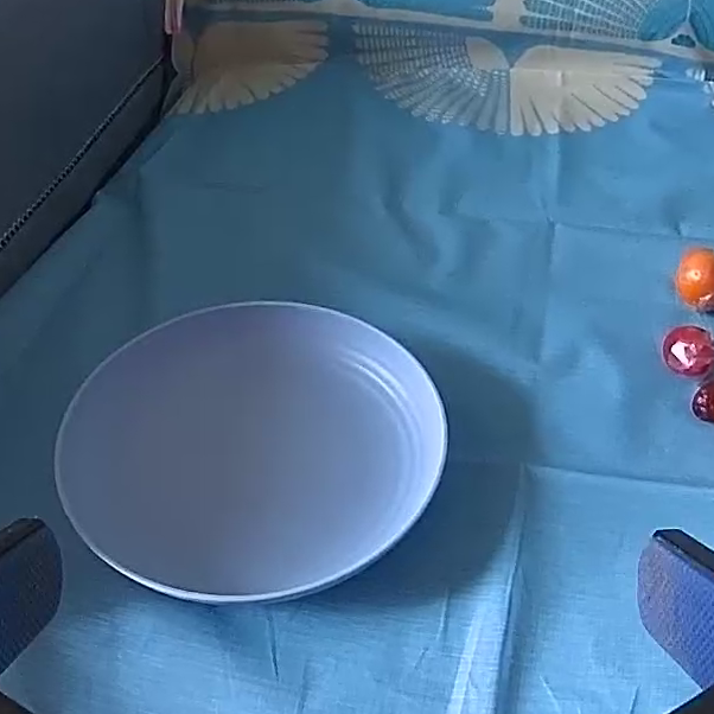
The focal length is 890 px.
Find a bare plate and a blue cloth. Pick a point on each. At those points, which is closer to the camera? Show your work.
Bare plate: pixel (123, 432), depth ≈ 45.2 cm
Blue cloth: pixel (598, 669), depth ≈ 35.5 cm
Comparison: 35.5 < 45.2
Closer to the camera: blue cloth
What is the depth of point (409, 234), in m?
0.59
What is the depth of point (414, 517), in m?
0.40
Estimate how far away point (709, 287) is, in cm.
50.5
